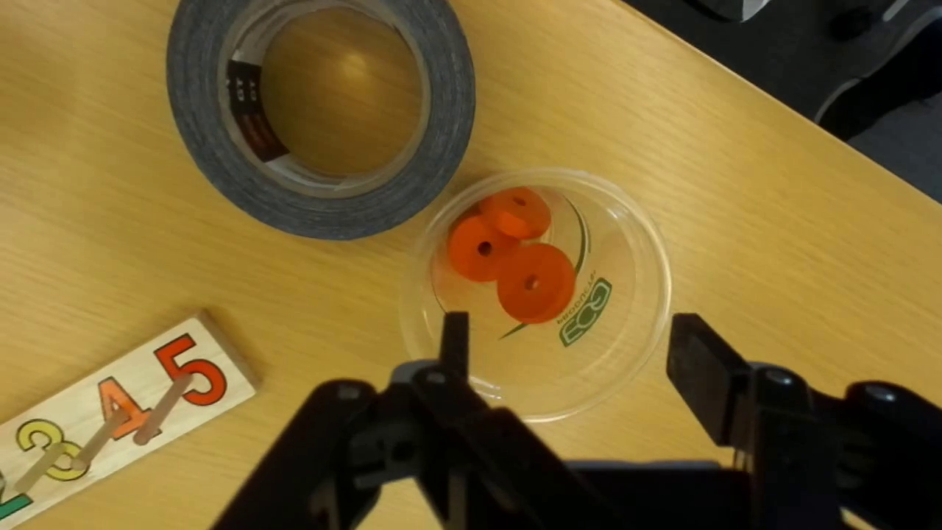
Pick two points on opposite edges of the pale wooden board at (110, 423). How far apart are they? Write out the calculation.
Physical size ~ 5.5 cm
Opposite edges: (84, 377), (132, 462)
Size in pixels = sqrt((132 - 84)**2 + (462 - 377)**2) = 98 px
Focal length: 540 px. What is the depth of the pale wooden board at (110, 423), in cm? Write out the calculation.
Distance = focal length * physical size / size in pixels = 540 * 5.5 / 98 = 30.3 cm
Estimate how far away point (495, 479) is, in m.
0.084
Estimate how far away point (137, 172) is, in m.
0.264
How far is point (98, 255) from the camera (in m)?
0.275
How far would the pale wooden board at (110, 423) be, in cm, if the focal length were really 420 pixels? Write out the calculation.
Distance = focal length * physical size / size in pixels = 420 * 5.5 / 98 = 23.6 cm
